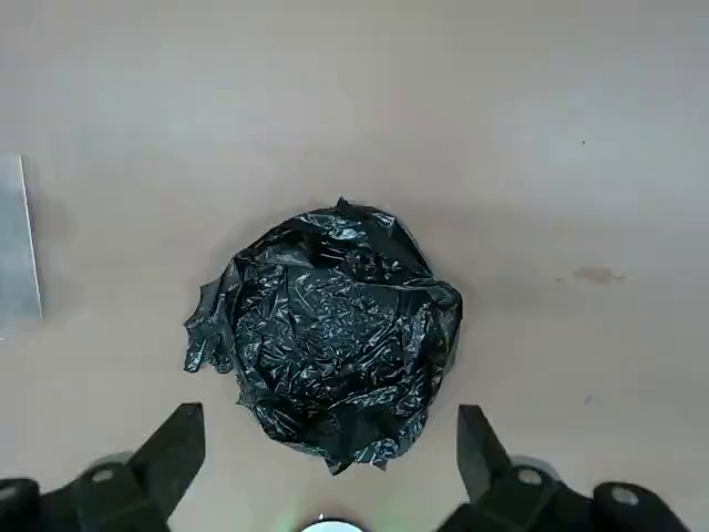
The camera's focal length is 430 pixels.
How far does the point at (x=676, y=123) lie from the point of view of this shot?
577 mm.
If I'm looking through this camera, how far away is the point at (x=562, y=300)?
637 mm.
Report the depth value at the point at (x=612, y=263).
625 mm.
Let me check the distance from the point at (x=359, y=81) to the point at (x=209, y=275).
332 mm.
Report the point-to-point distance between the point at (x=562, y=300) and the point at (x=612, y=263).
89 mm.
I need the actual distance from the point at (x=38, y=93) to the point at (x=227, y=44), not the on-screen one.
250 mm.
Estimate depth: the point at (x=359, y=81).
550 mm.
how about the point at (x=38, y=93), is it farther than 200 mm from the camera
Answer yes or no.
Yes.
